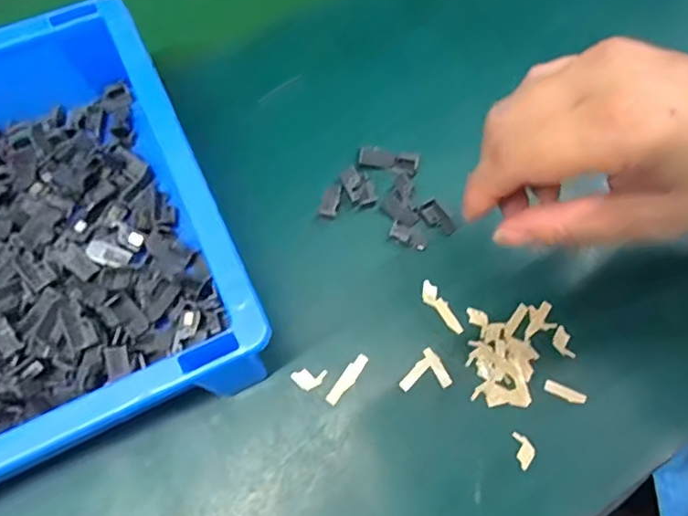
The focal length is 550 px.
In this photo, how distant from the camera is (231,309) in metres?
0.23

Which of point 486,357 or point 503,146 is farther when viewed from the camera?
point 486,357

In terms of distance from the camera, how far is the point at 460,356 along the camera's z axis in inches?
11.37

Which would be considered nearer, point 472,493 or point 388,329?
point 472,493

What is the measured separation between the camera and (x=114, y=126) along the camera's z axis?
0.32 m

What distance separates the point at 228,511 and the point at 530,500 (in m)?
0.15

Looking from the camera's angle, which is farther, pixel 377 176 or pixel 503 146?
pixel 377 176

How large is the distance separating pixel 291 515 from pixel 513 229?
0.569ft

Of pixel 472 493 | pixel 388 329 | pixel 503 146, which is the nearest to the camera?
pixel 503 146

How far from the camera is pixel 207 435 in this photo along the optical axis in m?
0.28

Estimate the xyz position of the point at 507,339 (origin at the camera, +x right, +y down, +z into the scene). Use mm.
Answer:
(89, 44, 290)

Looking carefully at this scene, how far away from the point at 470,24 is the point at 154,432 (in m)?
0.31

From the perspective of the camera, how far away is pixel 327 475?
0.27 metres

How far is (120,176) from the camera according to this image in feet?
1.01

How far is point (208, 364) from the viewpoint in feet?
0.74

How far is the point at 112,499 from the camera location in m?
0.27

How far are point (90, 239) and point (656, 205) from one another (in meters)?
0.26

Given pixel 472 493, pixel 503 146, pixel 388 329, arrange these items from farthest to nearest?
pixel 388 329
pixel 472 493
pixel 503 146

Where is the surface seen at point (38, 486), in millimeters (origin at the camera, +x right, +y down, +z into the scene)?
(-138, 104, 271)

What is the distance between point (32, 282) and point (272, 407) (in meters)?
0.13

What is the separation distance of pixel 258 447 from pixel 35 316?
121 mm

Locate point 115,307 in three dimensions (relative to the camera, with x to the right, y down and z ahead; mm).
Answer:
(-105, 23, 267)

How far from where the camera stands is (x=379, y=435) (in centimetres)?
28.0
